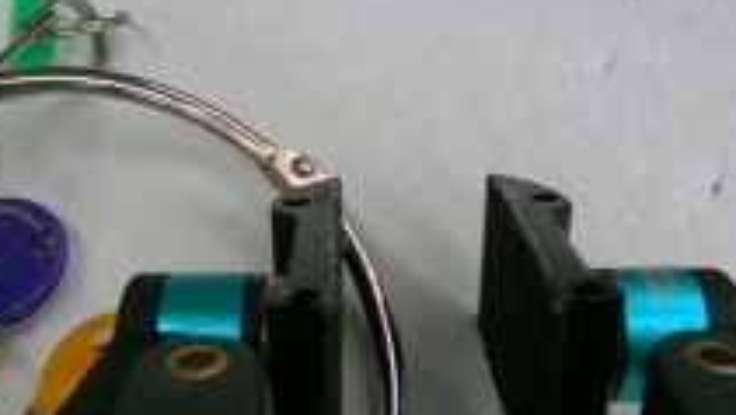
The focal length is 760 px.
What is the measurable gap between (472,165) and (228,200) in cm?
3.9

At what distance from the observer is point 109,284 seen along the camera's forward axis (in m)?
0.111

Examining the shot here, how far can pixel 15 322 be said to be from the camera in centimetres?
10.7

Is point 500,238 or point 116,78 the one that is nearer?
point 500,238

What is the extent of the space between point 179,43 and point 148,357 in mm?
79

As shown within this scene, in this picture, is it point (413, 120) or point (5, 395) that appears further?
point (413, 120)

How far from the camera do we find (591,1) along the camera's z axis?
141 mm

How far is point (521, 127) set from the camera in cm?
12.6

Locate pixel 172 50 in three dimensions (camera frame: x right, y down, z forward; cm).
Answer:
(-3.4, -2.7, 13.4)

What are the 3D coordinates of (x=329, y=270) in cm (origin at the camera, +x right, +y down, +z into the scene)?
(-0.4, 0.7, 7.8)

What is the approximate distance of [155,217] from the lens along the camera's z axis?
0.383 ft

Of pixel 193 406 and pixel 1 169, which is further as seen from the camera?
pixel 1 169

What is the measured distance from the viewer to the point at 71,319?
10.8 centimetres

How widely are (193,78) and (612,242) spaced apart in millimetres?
73

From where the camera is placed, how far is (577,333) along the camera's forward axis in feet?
0.236

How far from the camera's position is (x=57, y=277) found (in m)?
0.110

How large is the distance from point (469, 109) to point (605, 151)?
0.075 feet

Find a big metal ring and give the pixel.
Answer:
(141, 85)
